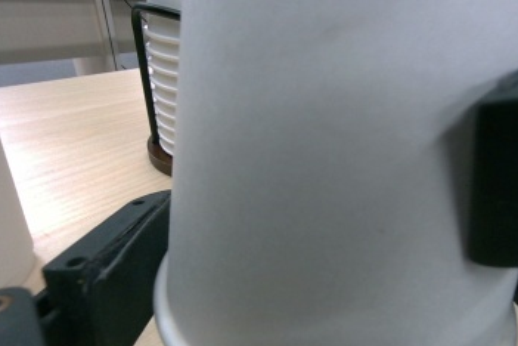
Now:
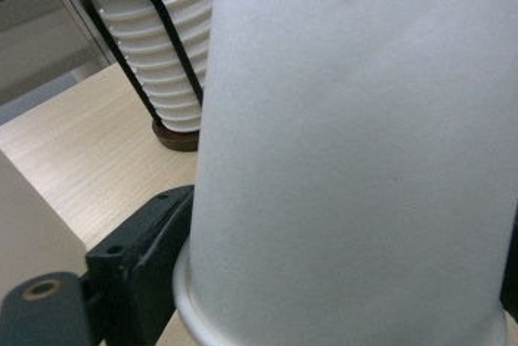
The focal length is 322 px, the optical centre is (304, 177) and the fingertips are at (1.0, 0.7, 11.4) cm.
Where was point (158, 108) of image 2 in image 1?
[161, 127]
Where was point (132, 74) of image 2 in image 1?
[149, 89]
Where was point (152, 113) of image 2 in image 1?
[153, 130]
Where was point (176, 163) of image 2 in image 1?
[160, 185]
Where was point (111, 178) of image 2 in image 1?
[86, 179]
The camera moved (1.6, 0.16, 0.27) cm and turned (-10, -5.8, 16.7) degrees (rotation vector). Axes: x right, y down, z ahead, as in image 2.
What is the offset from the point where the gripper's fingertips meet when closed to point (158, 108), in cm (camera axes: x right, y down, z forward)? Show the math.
Same point in image 1: (161, 127)
Lens distortion: small
Without the rotation = (161, 127) rotated by (10, 5.8, -16.7) degrees = (178, 110)
Parallax in x = 178 - 158 = 20 px
Pixels from centre = 178 - 304 = -126 px
Depth = (focal length * move right - pixels from centre * move ahead) / parallax = (322 * 1.6 - (-126) * 0.27) / 20 = (515.2 - (-34.02)) / 20 = 549.22 / 20 = 27.5 cm
Right of the camera = (x - centre x) * depth / focal length = (158 - 304) * 27.5 / 322 = -12.5 cm
Down from the camera = (y - centre y) * depth / focal length = (108 - 177) * 27.5 / 322 = -5.9 cm
From the fingertips = (right, down, depth) - fingertips = (-12.5, -5.9, 27.5) - (1.0, 0.7, 11.4) = (-13.5, -6.6, 16.1) cm
Between the fingers? no
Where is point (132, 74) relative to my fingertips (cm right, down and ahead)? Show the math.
Same point in image 1: (149, 89)
Lens distortion: small
Without the rotation = (149, 89) rotated by (10, 5.8, -16.7) degrees = (154, 77)
Parallax in x = 154 - 132 = 22 px
Pixels from centre = 154 - 304 = -150 px
Depth = (focal length * move right - pixels from centre * move ahead) / parallax = (322 * 1.6 - (-150) * 0.27) / 22 = (515.2 - (-40.5)) / 22 = 555.7 / 22 = 25.3 cm
Right of the camera ~ -13.7 cm
Down from the camera ~ -8.2 cm
From the fingertips = (right, down, depth) - fingertips = (-13.7, -8.2, 25.3) - (1.0, 0.7, 11.4) = (-14.7, -8.9, 13.9) cm
Between the fingers? no
